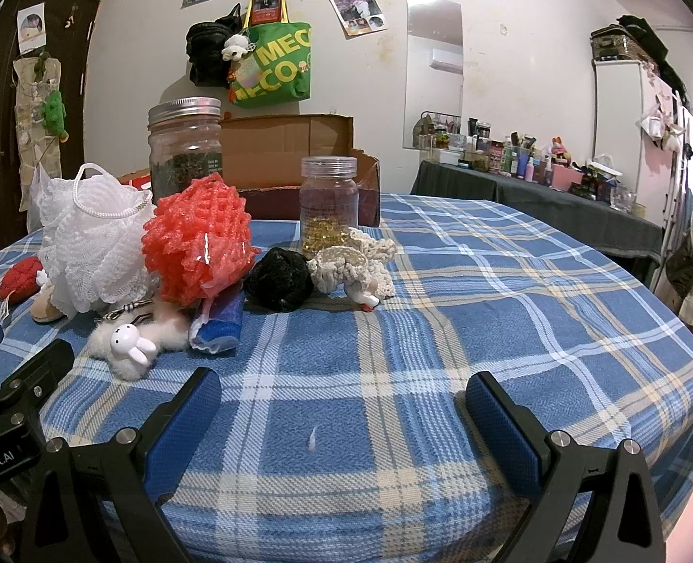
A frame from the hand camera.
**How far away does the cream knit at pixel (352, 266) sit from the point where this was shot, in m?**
0.153

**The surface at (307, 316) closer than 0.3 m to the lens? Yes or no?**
yes

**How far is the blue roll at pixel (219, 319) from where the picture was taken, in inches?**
4.9

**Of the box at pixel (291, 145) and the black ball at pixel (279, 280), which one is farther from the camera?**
box

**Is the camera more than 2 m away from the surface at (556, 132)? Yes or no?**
no

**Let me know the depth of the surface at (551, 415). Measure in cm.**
9.1

